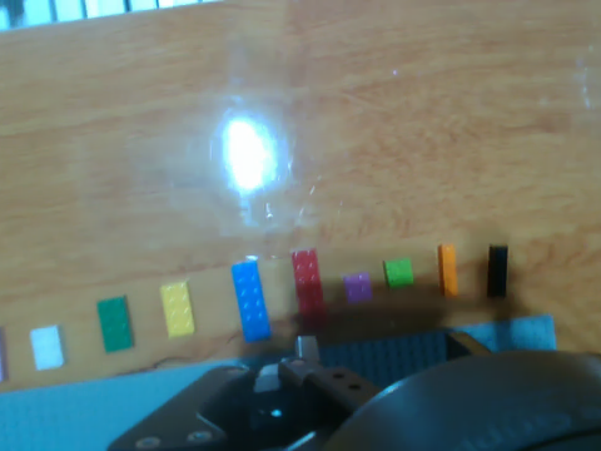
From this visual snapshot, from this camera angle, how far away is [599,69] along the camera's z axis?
375mm

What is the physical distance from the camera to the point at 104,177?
35.7 cm

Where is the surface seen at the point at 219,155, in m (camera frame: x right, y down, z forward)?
(-0.052, -0.044, 0.361)

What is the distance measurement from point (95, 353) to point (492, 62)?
31.5 cm

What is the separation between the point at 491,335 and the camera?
37.2cm

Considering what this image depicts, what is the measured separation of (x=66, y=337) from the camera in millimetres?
355

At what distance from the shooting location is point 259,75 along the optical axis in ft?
1.186

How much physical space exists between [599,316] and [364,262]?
0.159 metres

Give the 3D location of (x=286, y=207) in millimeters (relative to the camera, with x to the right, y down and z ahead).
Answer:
(-9, -12, 364)

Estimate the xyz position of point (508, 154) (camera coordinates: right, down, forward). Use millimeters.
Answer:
(136, -46, 372)

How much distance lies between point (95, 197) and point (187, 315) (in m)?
0.094

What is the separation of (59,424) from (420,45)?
33.2 cm

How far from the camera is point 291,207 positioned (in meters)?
0.364

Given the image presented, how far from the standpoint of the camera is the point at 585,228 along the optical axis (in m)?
0.376

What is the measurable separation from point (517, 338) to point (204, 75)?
26.4 cm

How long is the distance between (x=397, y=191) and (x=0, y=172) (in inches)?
9.88

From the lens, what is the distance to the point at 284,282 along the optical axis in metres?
0.364

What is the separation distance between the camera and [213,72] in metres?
0.360
